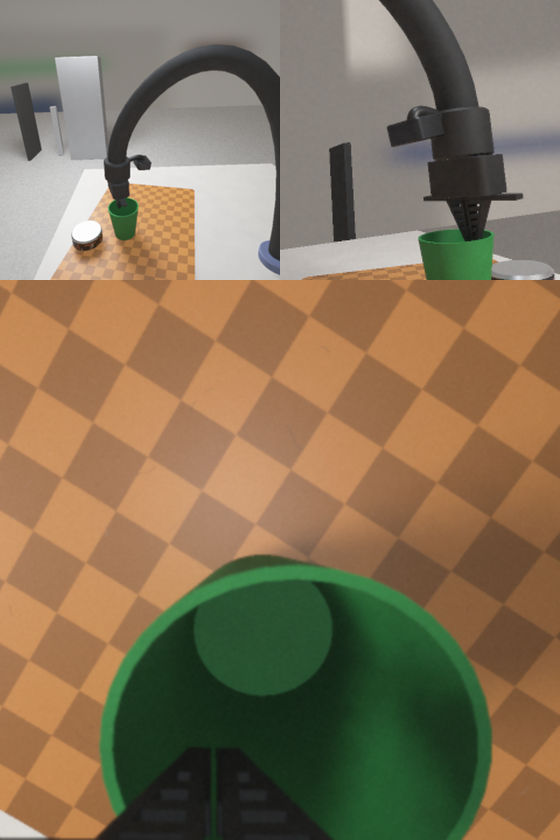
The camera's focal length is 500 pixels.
Please tell me the depth of the cup @ (308,700) as seen from the camera.
[1] 6 cm
[2] 35 cm
[3] 11 cm
[4] 20 cm
[4]

Please tell me the depth of point (401,361) as seen from the camera.
[1] 19 cm
[2] 10 cm
[1]

Please tell me the depth of point (325,799) as seen from the camera.
[1] 15 cm
[2] 8 cm
[1]

Please tell me the depth of point (352,624) as seen from the camera.
[1] 8 cm
[2] 18 cm
[3] 27 cm
[4] 12 cm
[2]

Please tell me the depth of point (199,517) as seen from the camera.
[1] 20 cm
[2] 10 cm
[3] 37 cm
[4] 5 cm
[1]

